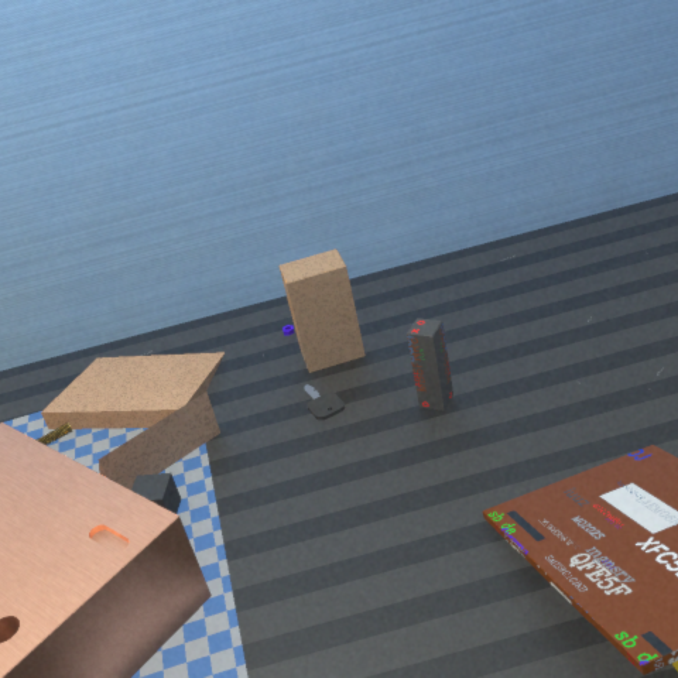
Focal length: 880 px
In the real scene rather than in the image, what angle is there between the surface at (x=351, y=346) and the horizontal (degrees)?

90 degrees

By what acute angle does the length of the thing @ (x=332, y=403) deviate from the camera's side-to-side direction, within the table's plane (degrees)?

61 degrees

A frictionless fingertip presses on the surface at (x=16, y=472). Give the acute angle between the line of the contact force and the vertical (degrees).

0 degrees

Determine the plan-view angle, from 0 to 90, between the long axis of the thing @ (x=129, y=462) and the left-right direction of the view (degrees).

41 degrees

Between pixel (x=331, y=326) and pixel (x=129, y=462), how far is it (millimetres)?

199 millimetres

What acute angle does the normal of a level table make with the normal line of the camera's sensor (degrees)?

57 degrees

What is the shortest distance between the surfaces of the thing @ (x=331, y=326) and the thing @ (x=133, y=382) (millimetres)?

75 millimetres

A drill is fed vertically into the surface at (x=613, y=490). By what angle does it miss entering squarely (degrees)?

19 degrees

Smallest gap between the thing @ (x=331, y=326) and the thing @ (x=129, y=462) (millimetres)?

96 millimetres

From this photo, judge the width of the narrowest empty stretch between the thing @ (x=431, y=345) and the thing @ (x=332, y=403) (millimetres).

61 millimetres

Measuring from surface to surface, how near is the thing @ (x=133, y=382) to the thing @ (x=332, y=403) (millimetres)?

91 millimetres

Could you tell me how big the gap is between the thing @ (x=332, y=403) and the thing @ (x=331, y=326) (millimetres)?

20 millimetres

